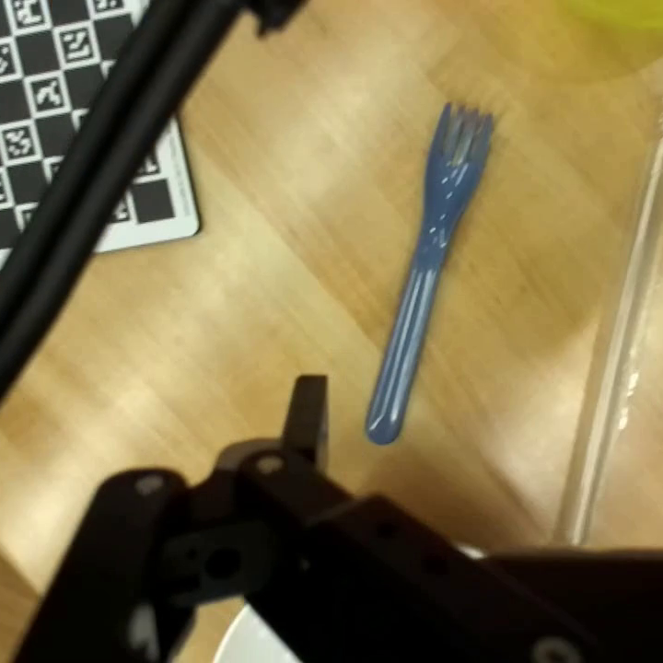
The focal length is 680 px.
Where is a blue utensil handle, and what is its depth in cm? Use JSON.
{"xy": [405, 346], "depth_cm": 33.8}
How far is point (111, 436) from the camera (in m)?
0.362
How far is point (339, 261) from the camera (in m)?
0.345
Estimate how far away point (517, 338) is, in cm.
34.3
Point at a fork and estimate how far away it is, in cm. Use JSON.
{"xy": [459, 153], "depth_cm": 32.9}
